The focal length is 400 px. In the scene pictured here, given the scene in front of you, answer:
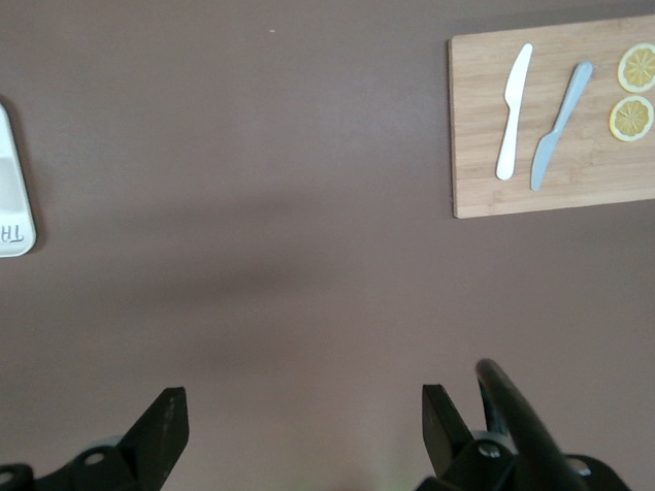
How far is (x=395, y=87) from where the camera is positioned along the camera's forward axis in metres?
0.531

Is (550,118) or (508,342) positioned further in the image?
(508,342)

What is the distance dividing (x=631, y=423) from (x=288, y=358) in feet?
1.888

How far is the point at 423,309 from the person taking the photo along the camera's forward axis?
23.63 inches

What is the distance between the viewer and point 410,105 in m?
0.536

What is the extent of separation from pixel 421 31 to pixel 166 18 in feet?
1.078

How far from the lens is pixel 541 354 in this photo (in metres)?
0.619

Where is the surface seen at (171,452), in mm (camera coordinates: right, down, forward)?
(-53, 71, 136)

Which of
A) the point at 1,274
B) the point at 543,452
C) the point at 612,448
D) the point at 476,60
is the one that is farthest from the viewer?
the point at 612,448

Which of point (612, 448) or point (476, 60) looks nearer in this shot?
point (476, 60)

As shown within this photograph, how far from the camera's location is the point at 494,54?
0.508m

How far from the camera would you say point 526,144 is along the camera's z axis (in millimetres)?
534

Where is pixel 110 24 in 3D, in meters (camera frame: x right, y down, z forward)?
(-0.278, -0.284, 0.509)

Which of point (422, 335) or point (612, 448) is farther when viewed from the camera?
point (612, 448)

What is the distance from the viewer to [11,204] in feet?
1.826

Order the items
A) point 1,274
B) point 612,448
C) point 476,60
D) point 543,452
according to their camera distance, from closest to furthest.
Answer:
1. point 543,452
2. point 476,60
3. point 1,274
4. point 612,448

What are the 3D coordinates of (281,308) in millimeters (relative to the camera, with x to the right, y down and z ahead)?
(-69, 95, 597)

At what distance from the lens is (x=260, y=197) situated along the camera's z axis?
561 millimetres

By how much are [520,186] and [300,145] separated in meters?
0.308

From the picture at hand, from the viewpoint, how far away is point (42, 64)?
0.519 metres

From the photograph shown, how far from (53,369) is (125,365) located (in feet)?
0.369

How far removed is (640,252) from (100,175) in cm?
78.6

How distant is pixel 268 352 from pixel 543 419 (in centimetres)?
46.1
